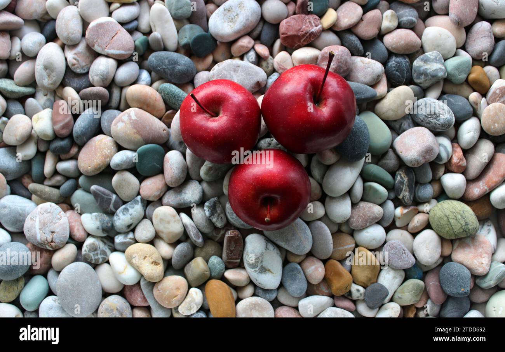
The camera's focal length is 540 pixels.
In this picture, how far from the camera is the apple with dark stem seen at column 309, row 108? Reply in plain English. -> Roughly 39.5cm.
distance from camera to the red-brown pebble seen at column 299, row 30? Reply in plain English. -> It's roughly 45.2cm from the lens.
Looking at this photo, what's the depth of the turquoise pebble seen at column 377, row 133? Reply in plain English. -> 45.0cm or so.
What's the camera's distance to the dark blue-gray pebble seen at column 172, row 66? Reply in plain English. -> Close to 45.3cm.
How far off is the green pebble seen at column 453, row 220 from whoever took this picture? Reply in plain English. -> Approximately 44.5cm.
